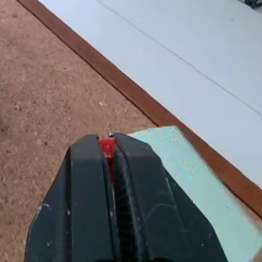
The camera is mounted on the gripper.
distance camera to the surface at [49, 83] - 0.247 meters.
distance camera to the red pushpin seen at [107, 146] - 0.093 meters.
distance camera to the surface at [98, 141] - 0.095 meters.
